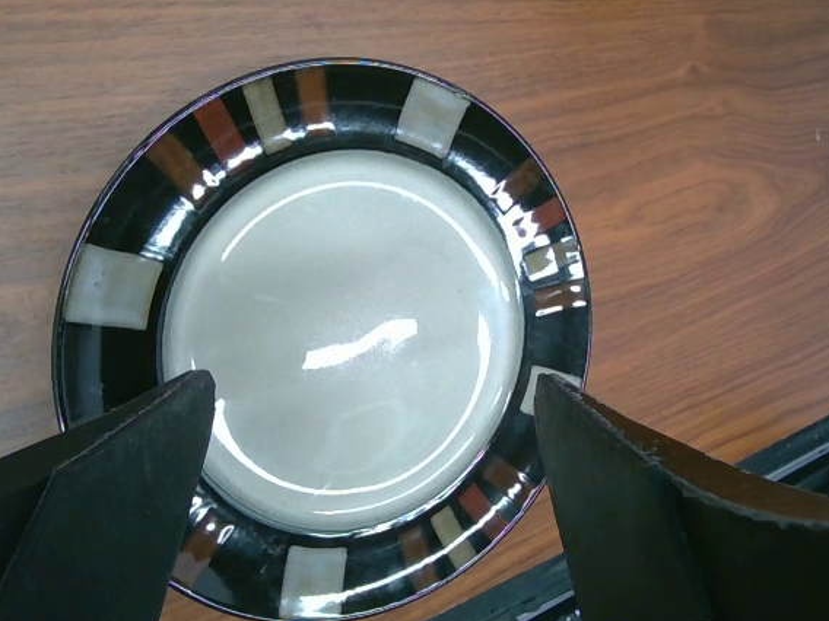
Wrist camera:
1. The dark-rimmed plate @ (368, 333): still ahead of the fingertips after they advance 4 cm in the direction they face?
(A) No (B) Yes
B
